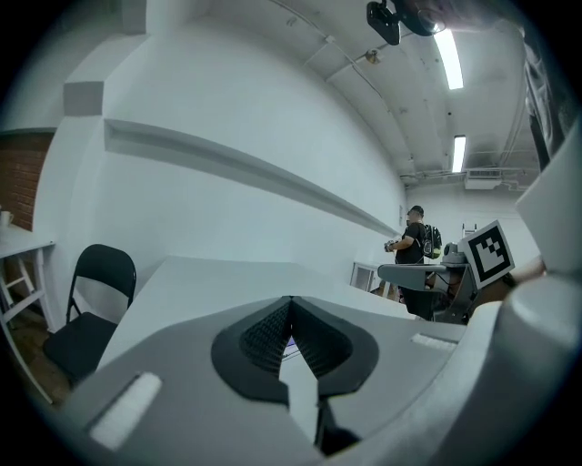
Question: Checking: how far is point (381,231) from my camera right now?
Answer: 239.7 centimeters.

Question: So how far away from us is point (378,163) in this picture?
Answer: 201.4 centimeters.

Question: Of the two, point (276,124) and point (380,116), which is closest to the camera?
Answer: Point (276,124).

Question: depth from camera for point (319,159)
Answer: 115.2 centimeters.

Question: For this image, determine the depth of point (248,201).
Answer: 95.4 centimeters.

Question: If I'm looking through this camera, how far away is point (164,237)?
Answer: 65.5 centimeters.

